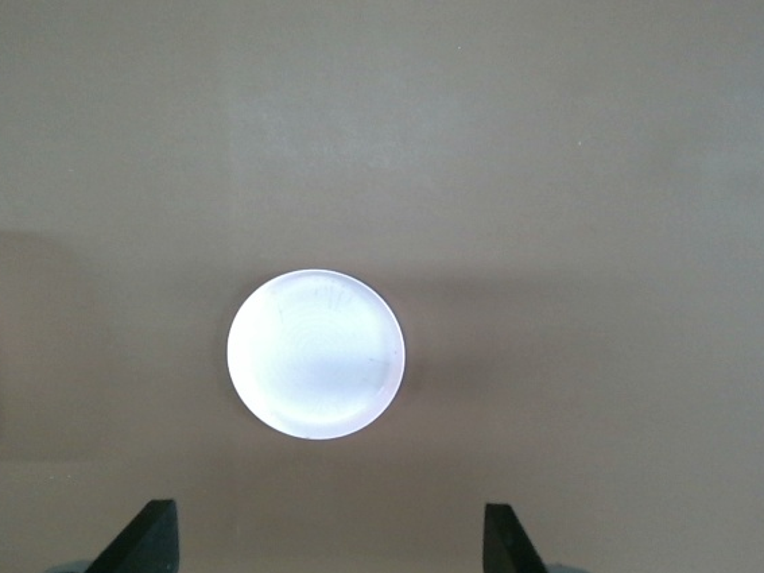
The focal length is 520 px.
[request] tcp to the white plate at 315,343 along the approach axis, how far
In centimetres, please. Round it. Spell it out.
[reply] Forty centimetres.
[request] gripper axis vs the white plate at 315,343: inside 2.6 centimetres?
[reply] No.
